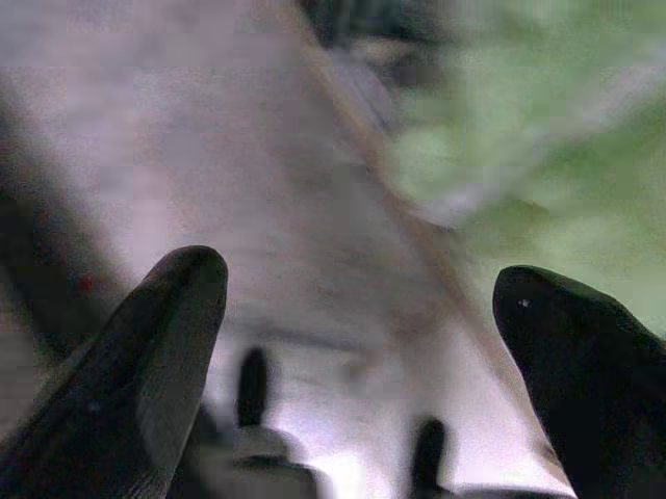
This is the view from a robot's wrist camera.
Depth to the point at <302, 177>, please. It's roughly 31.4 inches from the lens.
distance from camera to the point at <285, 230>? Its depth is about 30.7 inches.
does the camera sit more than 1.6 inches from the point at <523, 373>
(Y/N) Y
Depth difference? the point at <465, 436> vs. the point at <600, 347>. 25.4 inches.
